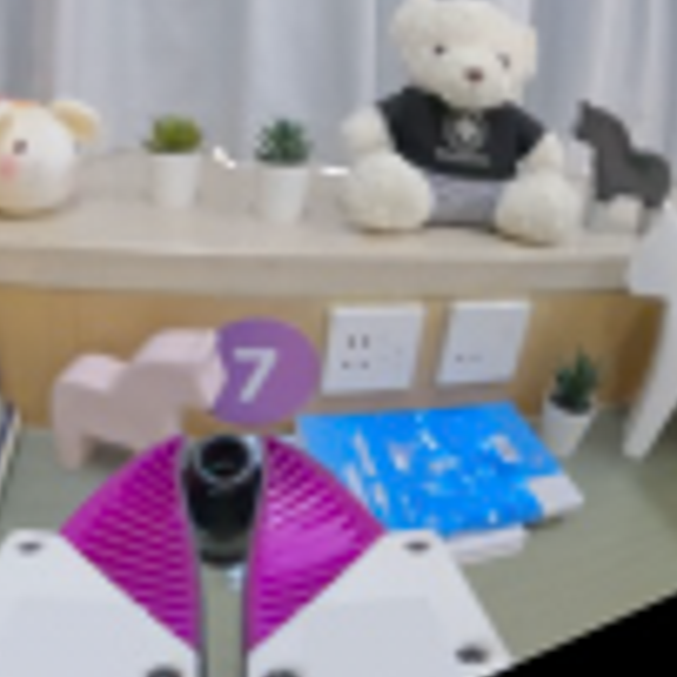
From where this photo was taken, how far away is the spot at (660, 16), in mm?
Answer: 937 millimetres
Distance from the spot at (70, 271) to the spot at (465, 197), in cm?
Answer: 38.9 centimetres
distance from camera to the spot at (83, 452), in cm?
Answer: 47.9 centimetres
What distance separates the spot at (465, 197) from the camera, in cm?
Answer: 58.2 centimetres
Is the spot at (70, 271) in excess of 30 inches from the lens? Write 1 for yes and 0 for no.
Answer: 0
